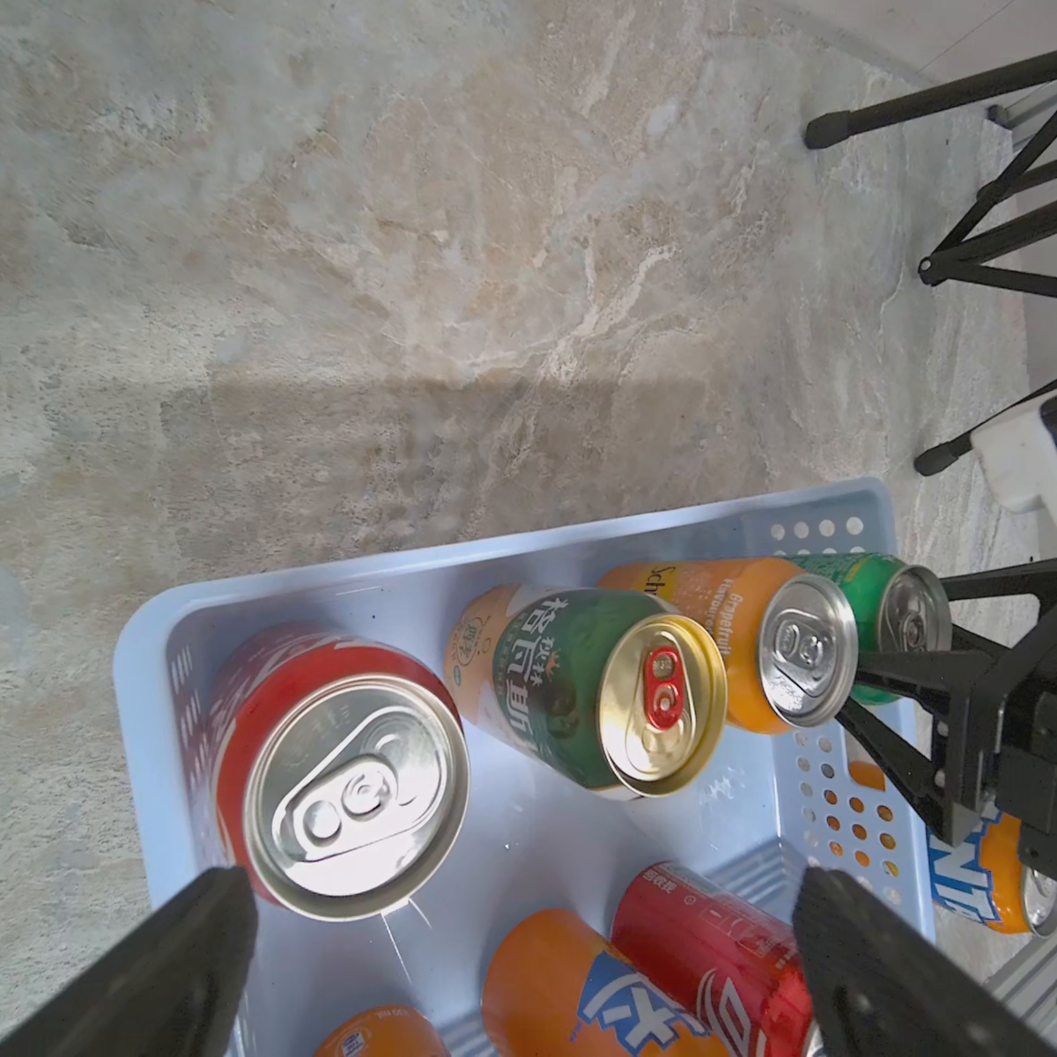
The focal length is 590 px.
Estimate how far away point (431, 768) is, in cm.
14.8
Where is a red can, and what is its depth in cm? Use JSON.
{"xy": [331, 724], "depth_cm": 13.7}
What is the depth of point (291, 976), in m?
0.23
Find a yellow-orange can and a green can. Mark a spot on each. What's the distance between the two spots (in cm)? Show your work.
Yellow-orange can: pixel (777, 614), depth ~ 21.0 cm
Green can: pixel (895, 592), depth ~ 24.3 cm
Difference in the image plane ~ 6.3 cm
Depth difference = 24.3 - 21.0 = 3.3 cm
Straight-line distance = sqrt(difference in the image plane**2 + depth difference**2) = sqrt(6.3**2 + 3.3**2) = 7.1 cm
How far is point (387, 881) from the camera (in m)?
0.14
